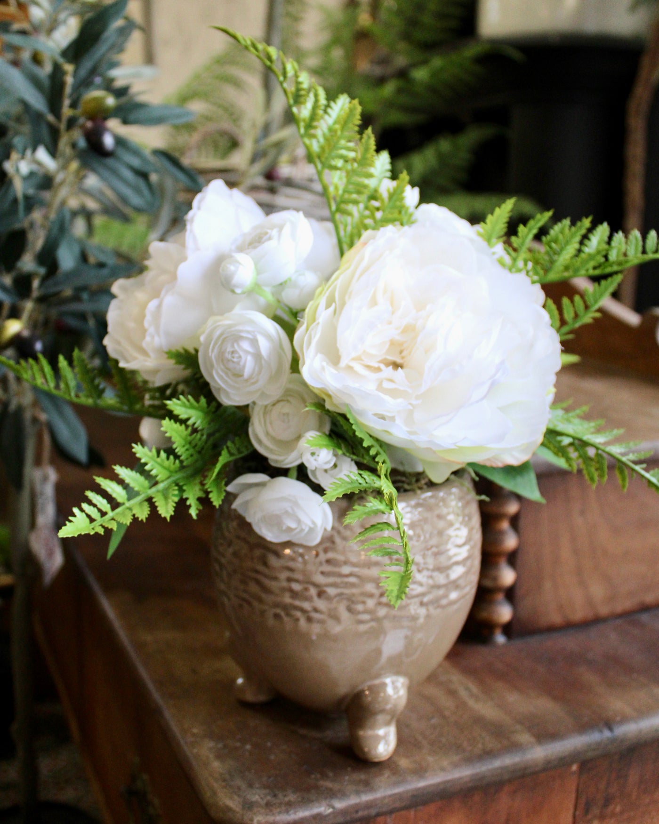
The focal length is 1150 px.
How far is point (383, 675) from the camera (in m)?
0.603
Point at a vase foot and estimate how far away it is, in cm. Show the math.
Pixel: (376, 717)
Edge pixels: (364, 760), (388, 676)
Apparent span = √((388 - 364)² + (760 - 676)²) = 87 px
True span ≈ 4.6 cm
Depth = focal length · true span / apparent span = 1150 · 4.6 / 87 = 60.8 cm
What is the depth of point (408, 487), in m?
0.593
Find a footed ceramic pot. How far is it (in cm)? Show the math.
Pixel: (349, 612)
Edge pixels: (232, 653), (479, 562)
Apparent span = √((479 - 232)² + (653 - 562)²) = 263 px
True span ≈ 13.6 cm
Depth = focal length · true span / apparent span = 1150 · 13.6 / 263 = 59.5 cm
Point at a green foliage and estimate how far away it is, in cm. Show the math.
Pixel: (337, 150)
Edge pixels: (230, 29), (385, 224)
Apparent span = √((385 - 230)² + (224 - 29)²) = 249 px
True span ≈ 12.7 cm
Depth = focal length · true span / apparent span = 1150 · 12.7 / 249 = 58.7 cm
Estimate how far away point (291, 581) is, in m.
0.580
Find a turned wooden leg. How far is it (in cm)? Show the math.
Pixel: (496, 564)
Edge pixels: (489, 642), (501, 487)
Apparent span = √((501 - 489)² + (642 - 487)²) = 155 px
True span ≈ 10.0 cm
Depth = focal length · true span / apparent span = 1150 · 10.0 / 155 = 74.2 cm
